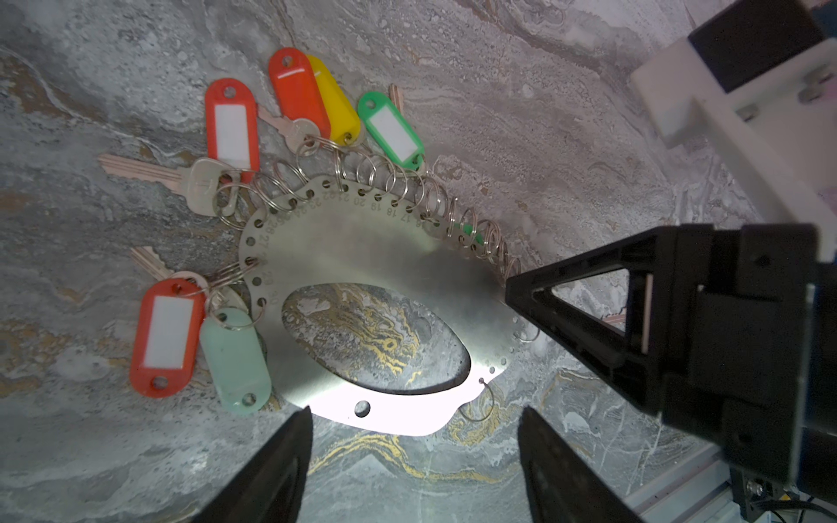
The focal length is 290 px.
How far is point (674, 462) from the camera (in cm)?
26.6
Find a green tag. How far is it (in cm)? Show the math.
Pixel: (385, 122)
Opposite edges: (376, 142), (405, 120)
Size in the image = sqrt((405 - 376)**2 + (142 - 120)**2) = 36 px
Actual size ~ 2.2 cm
Distance = focal length * actual size / size in the image = 290 * 2.2 / 36 = 17.7 cm
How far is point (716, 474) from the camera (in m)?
0.29
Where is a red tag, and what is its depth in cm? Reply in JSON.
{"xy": [170, 311], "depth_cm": 12.9}
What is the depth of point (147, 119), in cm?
13.4
